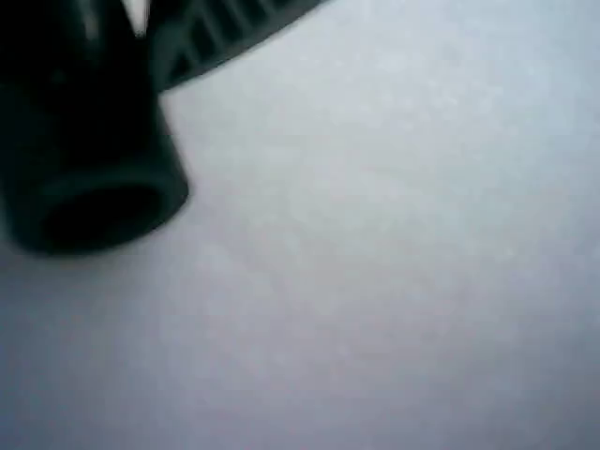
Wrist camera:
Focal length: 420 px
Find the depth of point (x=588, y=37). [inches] 4.0 in
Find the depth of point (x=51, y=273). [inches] 5.6 in
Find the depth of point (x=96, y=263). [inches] 5.5 in
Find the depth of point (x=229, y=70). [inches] 4.3 in
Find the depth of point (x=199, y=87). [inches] 4.4 in
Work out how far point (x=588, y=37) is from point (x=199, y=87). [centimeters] 9.6 cm
